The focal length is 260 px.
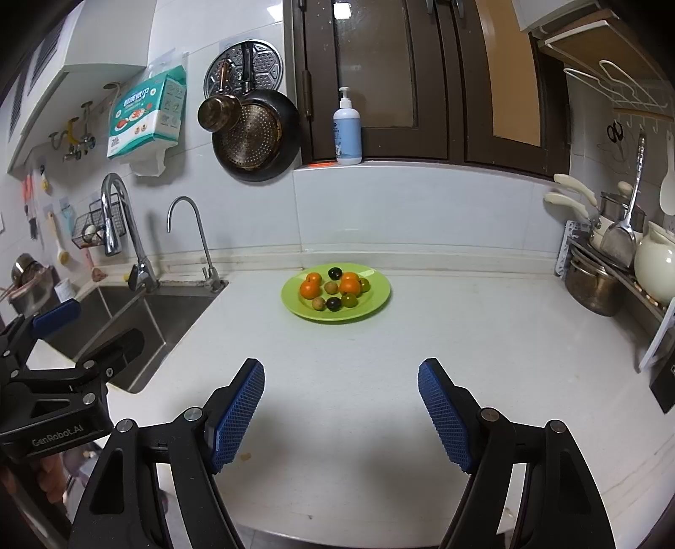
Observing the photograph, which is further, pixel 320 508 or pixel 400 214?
pixel 400 214

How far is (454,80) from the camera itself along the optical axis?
425 mm

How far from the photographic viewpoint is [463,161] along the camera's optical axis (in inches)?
20.92

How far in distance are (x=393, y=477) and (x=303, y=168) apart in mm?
588

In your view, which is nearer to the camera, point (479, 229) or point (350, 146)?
point (350, 146)

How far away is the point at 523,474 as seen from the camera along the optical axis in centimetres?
18.0

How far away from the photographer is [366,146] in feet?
1.81

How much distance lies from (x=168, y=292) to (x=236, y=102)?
53.2 centimetres

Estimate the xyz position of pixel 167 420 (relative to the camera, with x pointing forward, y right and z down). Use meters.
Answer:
(0.271, -0.243, 0.182)

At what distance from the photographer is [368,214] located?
0.57 m

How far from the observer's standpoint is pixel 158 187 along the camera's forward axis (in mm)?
580

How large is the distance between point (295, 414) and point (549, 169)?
31.98 inches

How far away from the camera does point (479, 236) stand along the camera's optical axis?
560 millimetres

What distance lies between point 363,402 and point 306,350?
0.431 feet

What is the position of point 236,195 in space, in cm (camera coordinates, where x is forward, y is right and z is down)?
(58.1, -26.1, -23.6)

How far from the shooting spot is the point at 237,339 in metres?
0.42

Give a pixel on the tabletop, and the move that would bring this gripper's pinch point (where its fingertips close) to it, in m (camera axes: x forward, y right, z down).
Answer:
(379, 358), offset (0.244, 0.055, 0.064)
